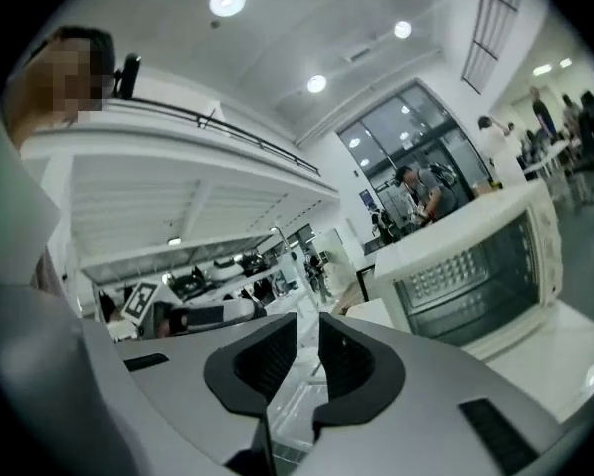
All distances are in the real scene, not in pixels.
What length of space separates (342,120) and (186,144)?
4.45m

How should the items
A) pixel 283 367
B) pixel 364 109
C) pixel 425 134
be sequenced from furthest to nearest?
pixel 364 109 → pixel 425 134 → pixel 283 367

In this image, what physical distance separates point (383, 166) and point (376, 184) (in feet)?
1.86

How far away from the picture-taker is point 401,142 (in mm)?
3252

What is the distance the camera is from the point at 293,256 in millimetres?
1818

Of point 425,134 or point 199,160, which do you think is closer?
point 199,160

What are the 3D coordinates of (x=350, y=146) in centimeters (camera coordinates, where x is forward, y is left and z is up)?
(404.4, -160.0, 280.2)

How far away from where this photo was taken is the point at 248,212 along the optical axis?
126.65 inches

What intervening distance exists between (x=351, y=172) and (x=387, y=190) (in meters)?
1.14

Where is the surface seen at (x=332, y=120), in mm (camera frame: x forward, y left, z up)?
(3891, -1040, 3604)

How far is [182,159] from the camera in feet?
3.65

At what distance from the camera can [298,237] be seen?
16.913 feet

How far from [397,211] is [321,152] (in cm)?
289.1

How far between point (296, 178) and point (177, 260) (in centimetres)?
223.7

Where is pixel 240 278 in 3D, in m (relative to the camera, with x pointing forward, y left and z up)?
(1.227, 0.486, -0.341)

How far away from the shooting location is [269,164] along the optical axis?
2.13m

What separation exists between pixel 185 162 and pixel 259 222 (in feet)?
9.29

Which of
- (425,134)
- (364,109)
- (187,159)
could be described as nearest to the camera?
(187,159)

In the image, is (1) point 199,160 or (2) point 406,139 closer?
(1) point 199,160

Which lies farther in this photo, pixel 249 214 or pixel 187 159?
pixel 249 214

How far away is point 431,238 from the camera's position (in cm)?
25.6

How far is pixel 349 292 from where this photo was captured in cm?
313.9

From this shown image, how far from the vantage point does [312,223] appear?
4.83 metres
